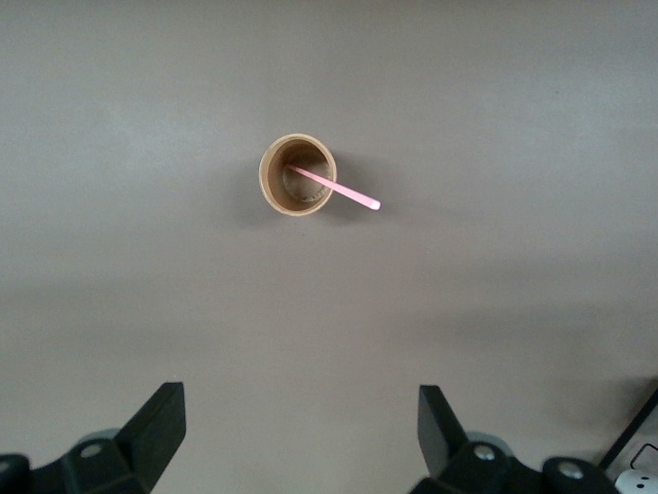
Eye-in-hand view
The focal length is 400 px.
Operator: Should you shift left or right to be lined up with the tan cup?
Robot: left
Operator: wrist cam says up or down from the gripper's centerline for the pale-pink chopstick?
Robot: up
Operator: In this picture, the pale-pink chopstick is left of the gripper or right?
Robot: right
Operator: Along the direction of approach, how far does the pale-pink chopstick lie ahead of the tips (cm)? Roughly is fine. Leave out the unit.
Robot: 21
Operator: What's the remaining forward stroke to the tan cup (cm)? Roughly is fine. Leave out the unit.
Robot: 38
